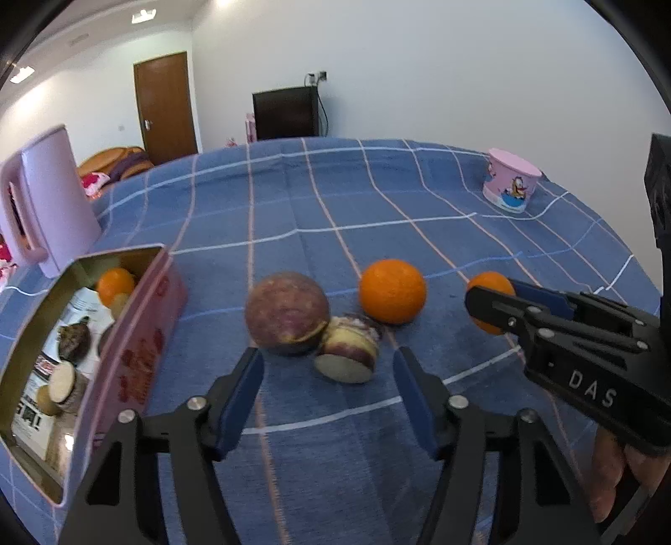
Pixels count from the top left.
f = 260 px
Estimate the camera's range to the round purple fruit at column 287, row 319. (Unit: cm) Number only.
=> 12.9
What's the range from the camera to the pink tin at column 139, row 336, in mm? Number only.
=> 125
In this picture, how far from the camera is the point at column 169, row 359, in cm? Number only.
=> 14.8
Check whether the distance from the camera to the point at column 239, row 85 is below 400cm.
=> yep
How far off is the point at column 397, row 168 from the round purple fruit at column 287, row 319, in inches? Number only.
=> 13.3
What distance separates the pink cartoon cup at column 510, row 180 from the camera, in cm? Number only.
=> 30.1
